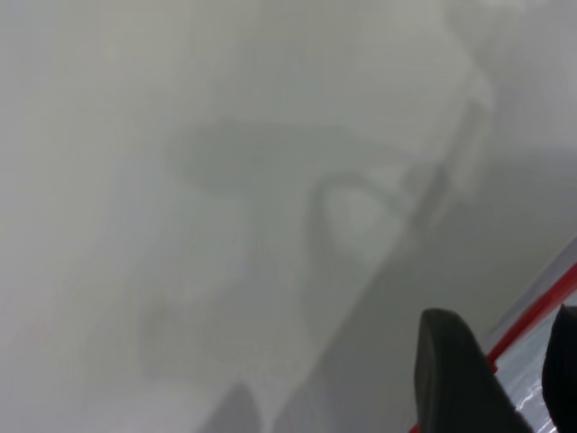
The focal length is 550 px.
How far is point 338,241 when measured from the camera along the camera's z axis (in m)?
0.251

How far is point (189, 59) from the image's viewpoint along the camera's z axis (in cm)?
25.1

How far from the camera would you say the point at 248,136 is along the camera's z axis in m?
0.248

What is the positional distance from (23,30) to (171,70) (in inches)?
2.39

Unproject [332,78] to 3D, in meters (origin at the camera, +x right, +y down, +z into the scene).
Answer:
(0.019, -0.073, 0.278)

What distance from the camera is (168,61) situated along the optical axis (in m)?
0.248

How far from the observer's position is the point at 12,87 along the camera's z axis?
0.722ft

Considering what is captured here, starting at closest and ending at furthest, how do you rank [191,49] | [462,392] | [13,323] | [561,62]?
[462,392] < [13,323] < [191,49] < [561,62]

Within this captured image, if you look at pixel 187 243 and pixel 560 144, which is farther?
pixel 560 144

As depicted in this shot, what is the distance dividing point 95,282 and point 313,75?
144 mm

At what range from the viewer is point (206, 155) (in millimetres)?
238

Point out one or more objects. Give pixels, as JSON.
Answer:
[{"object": "red zipper", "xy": [531, 311]}]

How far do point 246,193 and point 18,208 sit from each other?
3.45 inches

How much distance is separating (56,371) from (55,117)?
0.323 ft

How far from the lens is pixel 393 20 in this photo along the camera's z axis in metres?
0.308

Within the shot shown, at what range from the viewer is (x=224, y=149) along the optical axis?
0.794ft

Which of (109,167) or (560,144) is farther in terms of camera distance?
(560,144)

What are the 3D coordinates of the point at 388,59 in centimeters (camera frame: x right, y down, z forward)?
(5.0, -8.7, 29.6)
